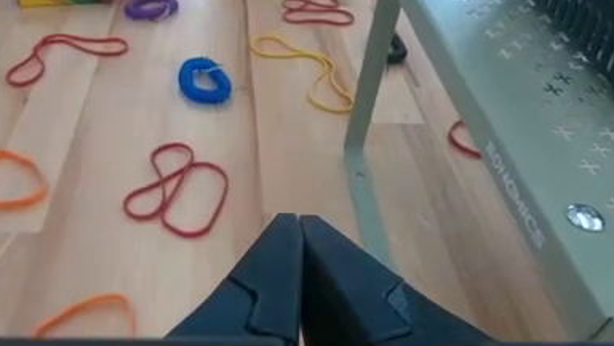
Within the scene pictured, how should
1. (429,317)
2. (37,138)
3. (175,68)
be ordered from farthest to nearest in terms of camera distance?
1. (175,68)
2. (37,138)
3. (429,317)

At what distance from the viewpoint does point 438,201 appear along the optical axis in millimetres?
362

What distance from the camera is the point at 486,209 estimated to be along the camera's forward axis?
36.0 centimetres

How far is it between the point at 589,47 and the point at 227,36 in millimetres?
355

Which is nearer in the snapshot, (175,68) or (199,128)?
(199,128)

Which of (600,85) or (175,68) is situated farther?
(175,68)

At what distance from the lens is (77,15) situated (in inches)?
19.57

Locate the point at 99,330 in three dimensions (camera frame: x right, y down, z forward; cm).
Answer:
(-10.9, 8.2, 26.6)

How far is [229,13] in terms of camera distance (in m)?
0.527

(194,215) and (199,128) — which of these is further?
(199,128)

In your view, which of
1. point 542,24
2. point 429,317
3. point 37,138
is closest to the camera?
point 429,317

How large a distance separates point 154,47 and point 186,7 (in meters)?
0.087

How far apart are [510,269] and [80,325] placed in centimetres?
24.8

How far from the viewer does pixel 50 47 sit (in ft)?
1.484

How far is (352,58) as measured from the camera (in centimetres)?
48.4

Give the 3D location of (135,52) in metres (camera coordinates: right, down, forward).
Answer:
(-0.158, -0.111, 0.458)

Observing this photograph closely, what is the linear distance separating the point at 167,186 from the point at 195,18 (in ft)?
0.777

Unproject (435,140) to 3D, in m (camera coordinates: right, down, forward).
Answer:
(0.097, -0.026, 0.409)

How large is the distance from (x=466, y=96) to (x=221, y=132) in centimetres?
23.6

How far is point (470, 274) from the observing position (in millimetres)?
320

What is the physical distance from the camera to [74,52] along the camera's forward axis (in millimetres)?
449

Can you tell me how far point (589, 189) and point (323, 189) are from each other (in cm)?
21.6

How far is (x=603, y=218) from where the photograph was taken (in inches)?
5.72
